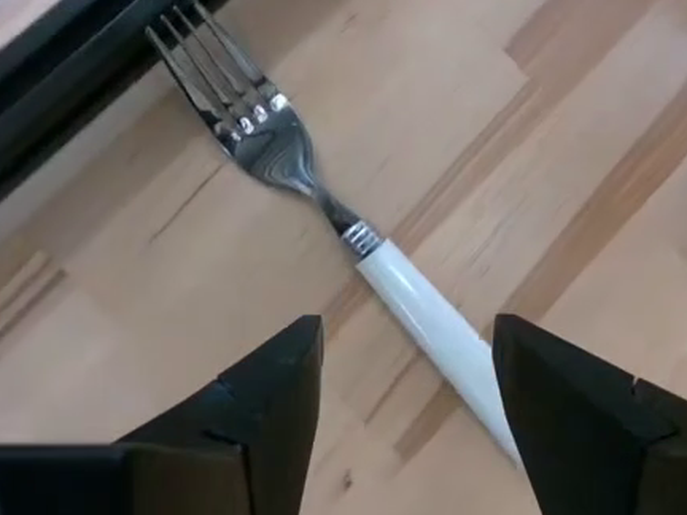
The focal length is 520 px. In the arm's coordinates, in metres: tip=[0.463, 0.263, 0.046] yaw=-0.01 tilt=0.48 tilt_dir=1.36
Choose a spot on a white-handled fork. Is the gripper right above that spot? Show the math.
White-handled fork: at (404, 301)
Going straight down, the gripper lands at: (387, 331)
Gap right in the picture ≈ 0.005 m
Gap up in the picture ≈ 0.009 m
Picture right, in the arm's axes = (cos(yaw), sin(yaw)) = (cos(-0.01), sin(-0.01)) = (1.000, -0.010)
Picture up, in the arm's axes = (-sin(yaw), cos(yaw)) = (0.010, 1.000)
Move = gap right × picture right + gap up × picture up = 0.005 × (1.000, -0.010) + 0.009 × (0.010, 1.000) = (0.005, 0.009) m
New position = tip + move = (0.463, 0.263) + (0.005, 0.009) = (0.468, 0.272) m
Distance to move = √(0.005² + 0.009²) = 0.010 m
Lined up (within 0.02 m)? 0.010 < 0.02, so yes
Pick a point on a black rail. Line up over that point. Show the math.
Black rail: at (31, 110)
Going straight down, the gripper lands at: (387, 331)
Gap right in the picture ≈ -0.095 m
Gap up in the picture ≈ 0.056 m
Picture right, in the arm's axes = (cos(yaw), sin(yaw)) = (cos(-0.01), sin(-0.01)) = (1.000, -0.010)
Picture up, in the arm's axes = (-sin(yaw), cos(yaw)) = (0.010, 1.000)
Move = gap right × picture right + gap up × picture up = -0.095 × (1.000, -0.010) + 0.056 × (0.010, 1.000) = (-0.094, 0.057) m
New position = tip + move = (0.463, 0.263) + (-0.094, 0.057) = (0.369, 0.320) m
Distance to move = √((-0.094)² + 0.057²) = 0.110 m
Lined up already (within 0.02 m)? 0.110 ≥ 0.02, so no
